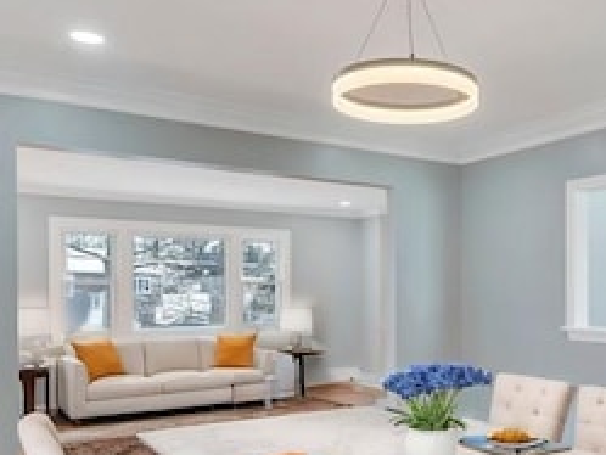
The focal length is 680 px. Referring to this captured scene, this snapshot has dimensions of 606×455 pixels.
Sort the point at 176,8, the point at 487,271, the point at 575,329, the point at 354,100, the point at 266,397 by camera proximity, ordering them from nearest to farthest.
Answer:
the point at 354,100 → the point at 176,8 → the point at 575,329 → the point at 487,271 → the point at 266,397

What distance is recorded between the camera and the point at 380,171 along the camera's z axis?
4.82 m

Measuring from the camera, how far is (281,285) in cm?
907

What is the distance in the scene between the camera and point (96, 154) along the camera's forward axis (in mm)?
4104

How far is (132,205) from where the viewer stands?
8.42 metres

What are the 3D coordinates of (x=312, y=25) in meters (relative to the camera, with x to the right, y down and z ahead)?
(0.07, -0.82, 2.94)

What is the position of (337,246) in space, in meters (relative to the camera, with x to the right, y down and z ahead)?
(0.54, 0.28, 9.37)

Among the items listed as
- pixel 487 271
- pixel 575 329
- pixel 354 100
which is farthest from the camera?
pixel 487 271

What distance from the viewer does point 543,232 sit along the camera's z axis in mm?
4258

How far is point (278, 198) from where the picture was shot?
8204 mm

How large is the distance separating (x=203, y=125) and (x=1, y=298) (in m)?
1.39

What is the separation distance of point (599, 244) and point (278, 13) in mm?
2806

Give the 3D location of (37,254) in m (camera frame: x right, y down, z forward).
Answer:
(-2.63, 0.32, 8.05)

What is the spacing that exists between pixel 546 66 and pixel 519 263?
1633 millimetres

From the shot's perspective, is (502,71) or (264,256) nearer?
(502,71)

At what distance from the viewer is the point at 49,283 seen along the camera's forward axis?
807cm

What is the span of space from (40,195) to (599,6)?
6.72 m

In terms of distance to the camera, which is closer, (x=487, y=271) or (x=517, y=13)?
(x=517, y=13)

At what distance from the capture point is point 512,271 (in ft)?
14.9

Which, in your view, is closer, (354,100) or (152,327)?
(354,100)

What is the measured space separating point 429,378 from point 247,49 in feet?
6.19

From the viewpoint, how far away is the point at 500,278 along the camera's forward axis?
464cm

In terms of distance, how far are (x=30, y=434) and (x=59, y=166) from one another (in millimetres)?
4662
